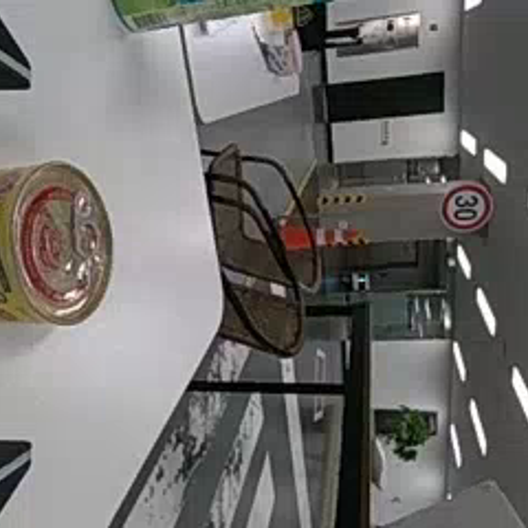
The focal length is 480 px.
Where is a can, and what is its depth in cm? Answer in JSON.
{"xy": [29, 238], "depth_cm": 20.0}
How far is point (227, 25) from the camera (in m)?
0.93
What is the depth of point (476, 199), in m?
4.26
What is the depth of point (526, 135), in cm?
506.9
